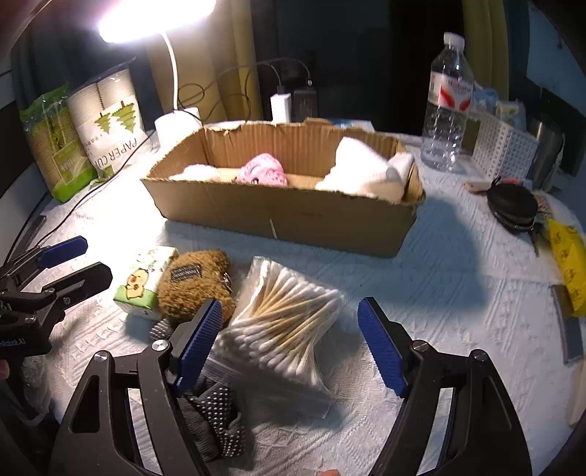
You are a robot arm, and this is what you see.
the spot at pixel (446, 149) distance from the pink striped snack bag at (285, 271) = Pink striped snack bag not found.
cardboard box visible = Yes.
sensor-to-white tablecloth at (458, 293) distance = 6.0 inches.
